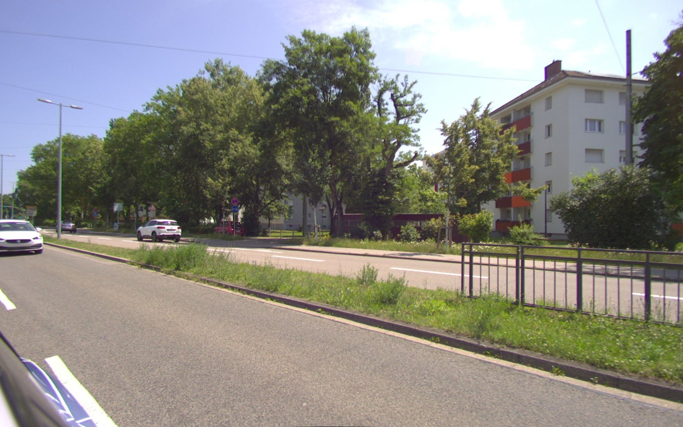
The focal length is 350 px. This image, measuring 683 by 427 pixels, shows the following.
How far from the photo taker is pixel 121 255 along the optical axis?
13.1 m

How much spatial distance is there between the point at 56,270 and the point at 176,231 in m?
15.2

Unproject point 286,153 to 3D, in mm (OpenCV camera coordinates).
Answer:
(-5287, -6071, 37516)

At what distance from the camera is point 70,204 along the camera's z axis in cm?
7800

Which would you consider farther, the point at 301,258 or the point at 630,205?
the point at 630,205

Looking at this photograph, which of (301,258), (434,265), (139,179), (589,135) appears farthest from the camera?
(139,179)

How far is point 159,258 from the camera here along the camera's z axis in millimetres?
10468

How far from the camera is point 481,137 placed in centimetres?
2774

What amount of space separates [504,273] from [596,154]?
30.0 m

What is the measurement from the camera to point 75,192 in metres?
72.2

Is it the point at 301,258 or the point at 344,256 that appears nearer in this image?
the point at 301,258

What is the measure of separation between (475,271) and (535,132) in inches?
1242

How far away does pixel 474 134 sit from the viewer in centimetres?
2741

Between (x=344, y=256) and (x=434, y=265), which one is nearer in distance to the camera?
(x=434, y=265)

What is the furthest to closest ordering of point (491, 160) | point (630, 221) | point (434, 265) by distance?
point (491, 160), point (630, 221), point (434, 265)

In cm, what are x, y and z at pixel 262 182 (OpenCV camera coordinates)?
(-670, -268, 3227)

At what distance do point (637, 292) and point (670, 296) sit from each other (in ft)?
1.62

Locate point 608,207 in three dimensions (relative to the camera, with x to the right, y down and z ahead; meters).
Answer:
(12.40, -0.23, 16.16)

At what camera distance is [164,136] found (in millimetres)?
40882

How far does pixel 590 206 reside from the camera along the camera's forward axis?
17744 mm

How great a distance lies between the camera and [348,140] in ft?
100

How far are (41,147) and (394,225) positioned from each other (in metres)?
82.4

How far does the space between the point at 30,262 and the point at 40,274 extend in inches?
139
